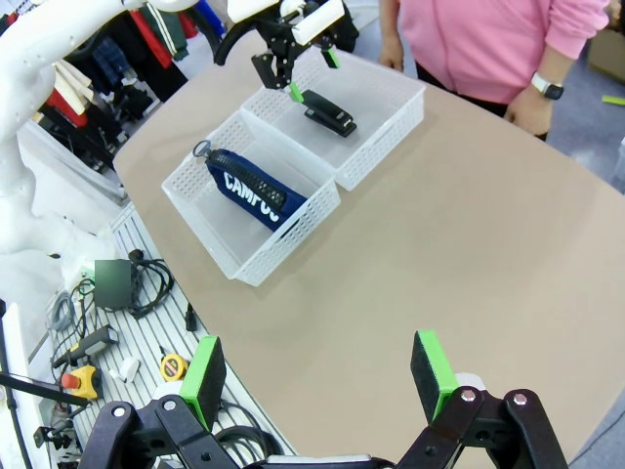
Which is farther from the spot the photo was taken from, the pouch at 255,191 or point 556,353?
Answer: The pouch at 255,191 lies farther out.
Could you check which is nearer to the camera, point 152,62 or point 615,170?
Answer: Point 615,170 is closer to the camera.
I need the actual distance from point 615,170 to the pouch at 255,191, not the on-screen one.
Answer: That's roughly 1667 mm.
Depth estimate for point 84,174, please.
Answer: 1939 mm from the camera.
